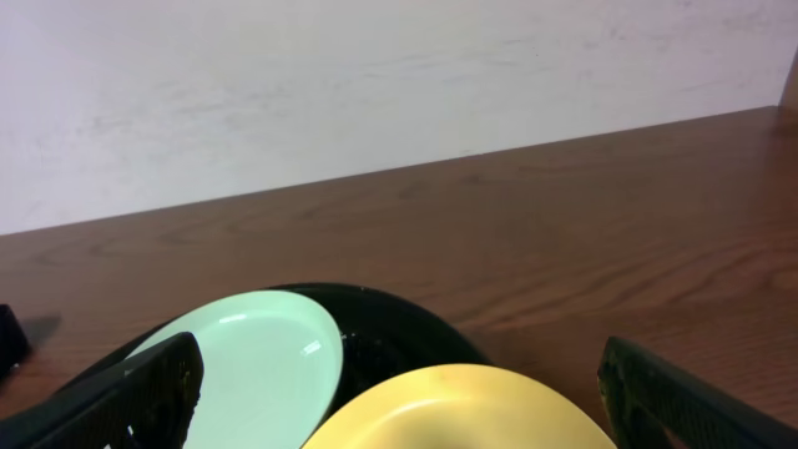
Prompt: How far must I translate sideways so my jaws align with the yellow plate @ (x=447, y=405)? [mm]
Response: Roughly 31 mm right for the yellow plate @ (x=447, y=405).

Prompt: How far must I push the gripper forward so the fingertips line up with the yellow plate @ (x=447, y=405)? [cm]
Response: 10.5 cm from the fingertips.

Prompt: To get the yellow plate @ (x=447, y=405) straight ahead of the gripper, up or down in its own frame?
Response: In the gripper's own frame, pointing straight at the yellow plate @ (x=447, y=405) requires the gripper to move down.

